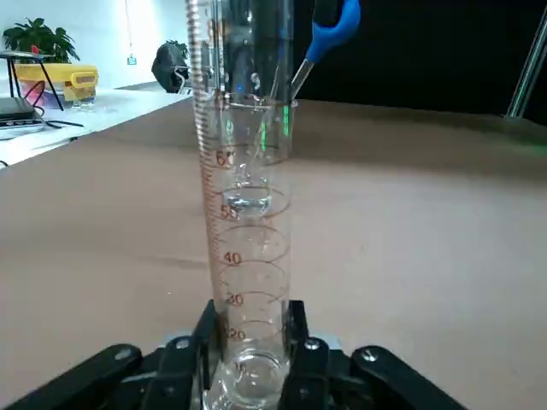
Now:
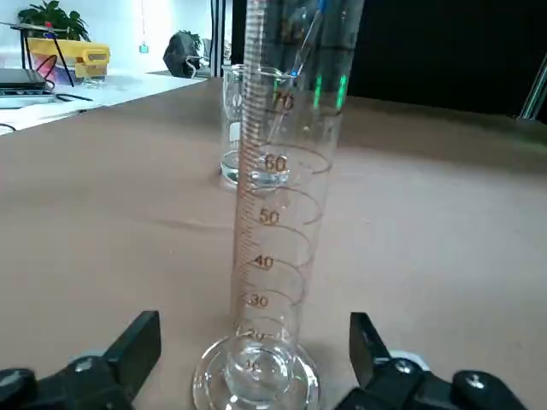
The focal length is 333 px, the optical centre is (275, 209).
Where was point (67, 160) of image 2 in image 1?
[61, 196]
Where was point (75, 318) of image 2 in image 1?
hidden
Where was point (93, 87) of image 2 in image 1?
[83, 110]
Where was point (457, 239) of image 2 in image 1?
[452, 258]
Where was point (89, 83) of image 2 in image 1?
[78, 106]
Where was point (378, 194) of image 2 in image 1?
[372, 213]
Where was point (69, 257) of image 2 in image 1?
[69, 307]
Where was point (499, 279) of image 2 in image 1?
[495, 300]
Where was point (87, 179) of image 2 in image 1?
[82, 217]
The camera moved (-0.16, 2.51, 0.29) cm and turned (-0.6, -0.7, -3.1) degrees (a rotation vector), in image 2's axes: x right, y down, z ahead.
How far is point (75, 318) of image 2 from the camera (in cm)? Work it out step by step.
Match in image 1: hidden, so can't triangulate
Estimated depth ≈ 18.3 cm
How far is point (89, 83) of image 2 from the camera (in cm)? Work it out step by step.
Match in image 1: (78, 106)
Lens distortion: small
Corrected for the turn = (78, 106) rotated by (0.6, 0.7, 3.1) degrees = (89, 93)
Shift in y = 93 - 83 = 10 px
Pixels from centre = 93 - 209 = -116 px
Depth = (focal length × move down - pixels from centre × move ahead) / shift = (333 × 2.51 - (-116) × 0.29) / 10 = (835.83 - (-33.64)) / 10 = 869.47 / 10 = 86.9 cm
